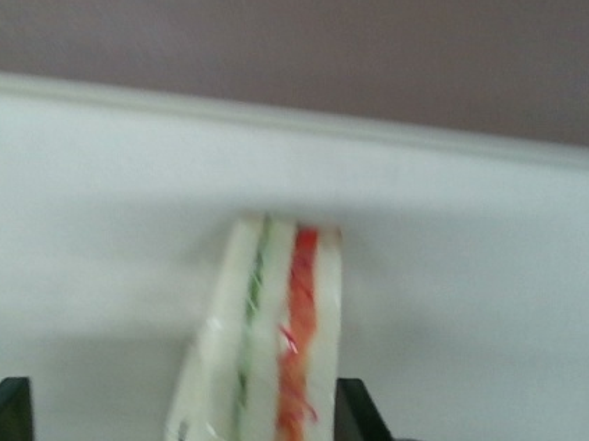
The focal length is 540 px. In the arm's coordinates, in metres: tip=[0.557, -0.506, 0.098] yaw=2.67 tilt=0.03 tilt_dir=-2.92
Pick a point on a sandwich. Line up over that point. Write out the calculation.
Sandwich: at (265, 391)
Going straight down, the gripper lands at: (196, 298)
Error right in the picture ≈ 0.026 m
Error up in the picture ≈ -0.014 m
Picture right, in the arm's axes = (cos(yaw), sin(yaw)) = (cos(2.67), sin(2.67)) = (-0.891, 0.454)
Picture up, in the arm's axes = (-sin(yaw), cos(yaw)) = (-0.454, -0.891)
Move = error right × picture right + error up × picture up = 0.026 × (-0.891, 0.454) + (-0.014) × (-0.454, -0.891) = (-0.017, 0.024) m
New position = tip + move = (0.557, -0.506) + (-0.017, 0.024) = (0.540, -0.482) m
Distance to move = √((-0.017)² + 0.024²) = 0.029 m
Already lined up (within 0.02 m)? 0.029 ≥ 0.02, so no
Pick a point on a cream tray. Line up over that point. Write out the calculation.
Cream tray: at (29, 223)
Going straight down, the gripper lands at: (196, 298)
Error right in the picture ≈ -0.076 m
Error up in the picture ≈ 0.037 m
Picture right, in the arm's axes = (cos(yaw), sin(yaw)) = (cos(2.67), sin(2.67)) = (-0.891, 0.454)
Picture up, in the arm's axes = (-sin(yaw), cos(yaw)) = (-0.454, -0.891)
Move = error right × picture right + error up × picture up = -0.076 × (-0.891, 0.454) + 0.037 × (-0.454, -0.891) = (0.051, -0.067) m
New position = tip + move = (0.557, -0.506) + (0.051, -0.067) = (0.608, -0.573) m
Distance to move = √(0.051² + (-0.067)²) = 0.084 m
Already lined up (within 0.02 m)? 0.084 ≥ 0.02, so no
